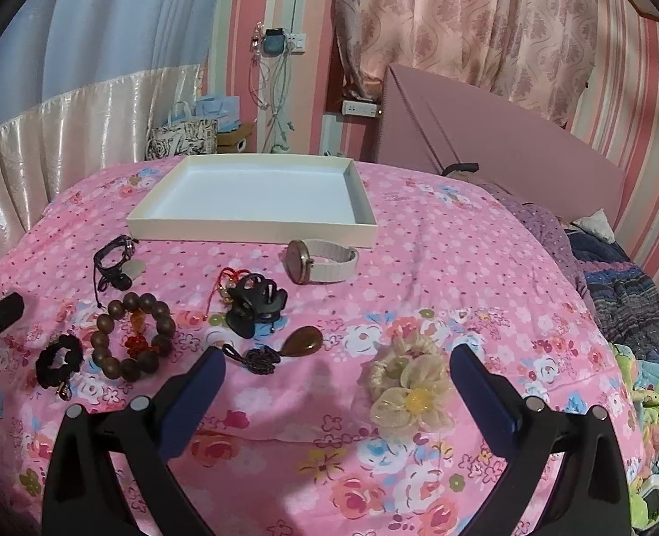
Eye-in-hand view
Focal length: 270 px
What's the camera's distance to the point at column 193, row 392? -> 8.0 centimetres.
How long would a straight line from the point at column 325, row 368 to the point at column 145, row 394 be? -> 15.3 centimetres.
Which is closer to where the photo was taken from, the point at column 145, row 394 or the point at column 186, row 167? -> The point at column 145, row 394.
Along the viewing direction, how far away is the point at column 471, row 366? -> 8.7 centimetres.
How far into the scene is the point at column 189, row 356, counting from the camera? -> 20.0 centimetres.
